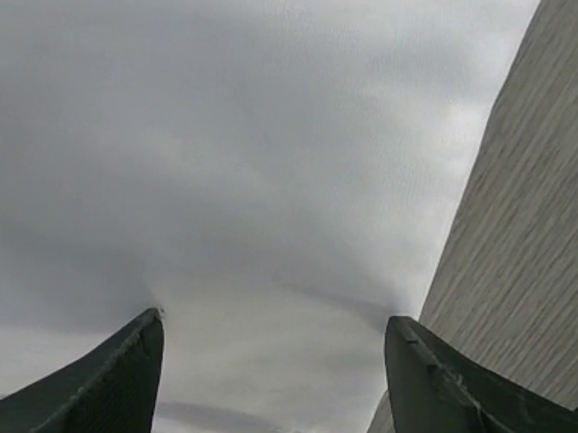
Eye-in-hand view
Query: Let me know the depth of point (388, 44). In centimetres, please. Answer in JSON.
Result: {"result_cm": 12.0}
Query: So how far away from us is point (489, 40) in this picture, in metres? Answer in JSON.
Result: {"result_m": 0.125}
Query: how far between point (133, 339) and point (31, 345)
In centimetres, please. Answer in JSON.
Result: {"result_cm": 4.2}
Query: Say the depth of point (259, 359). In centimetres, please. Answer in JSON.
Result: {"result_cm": 16.4}
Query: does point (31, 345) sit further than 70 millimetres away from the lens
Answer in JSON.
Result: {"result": true}
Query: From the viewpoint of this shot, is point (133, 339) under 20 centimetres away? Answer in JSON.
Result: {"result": true}
